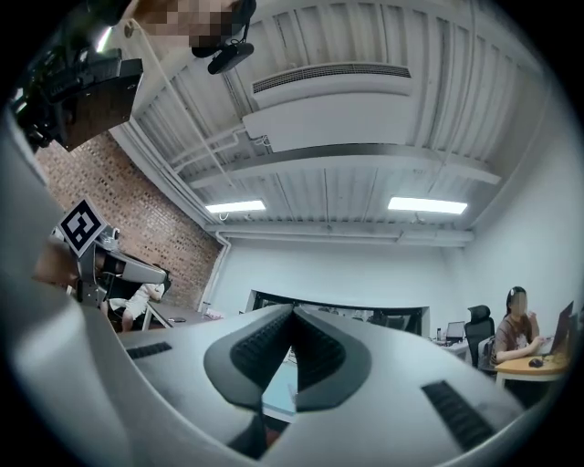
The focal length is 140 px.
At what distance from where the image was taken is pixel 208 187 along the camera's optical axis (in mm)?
2062

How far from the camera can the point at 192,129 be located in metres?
1.25

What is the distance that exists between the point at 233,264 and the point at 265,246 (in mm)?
735

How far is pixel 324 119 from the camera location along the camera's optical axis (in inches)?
39.62

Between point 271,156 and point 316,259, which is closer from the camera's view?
point 271,156

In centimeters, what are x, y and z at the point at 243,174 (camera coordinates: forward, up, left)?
(167.3, 76.1, 64.8)

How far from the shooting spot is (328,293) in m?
1.96

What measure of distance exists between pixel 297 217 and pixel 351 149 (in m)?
1.49

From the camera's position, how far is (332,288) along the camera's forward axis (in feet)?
6.50

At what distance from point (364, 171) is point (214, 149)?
1990 mm

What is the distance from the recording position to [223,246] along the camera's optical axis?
3.02 m

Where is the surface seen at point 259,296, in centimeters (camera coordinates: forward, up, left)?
(215.4, -108.5, 55.3)

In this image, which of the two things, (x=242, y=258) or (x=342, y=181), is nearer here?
(x=342, y=181)

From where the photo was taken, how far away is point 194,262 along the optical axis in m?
2.51

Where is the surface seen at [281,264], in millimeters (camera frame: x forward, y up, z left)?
(2374, -557, 194)

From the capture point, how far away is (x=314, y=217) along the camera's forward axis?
2455mm

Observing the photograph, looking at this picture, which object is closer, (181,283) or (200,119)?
(200,119)

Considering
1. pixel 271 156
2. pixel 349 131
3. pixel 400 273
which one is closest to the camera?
pixel 349 131

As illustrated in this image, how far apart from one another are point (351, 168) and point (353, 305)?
1906 millimetres

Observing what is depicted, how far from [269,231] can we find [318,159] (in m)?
1.26

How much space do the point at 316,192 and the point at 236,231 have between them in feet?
4.82

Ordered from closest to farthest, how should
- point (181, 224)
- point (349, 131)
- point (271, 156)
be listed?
point (349, 131) < point (271, 156) < point (181, 224)

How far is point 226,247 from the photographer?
8.996 feet
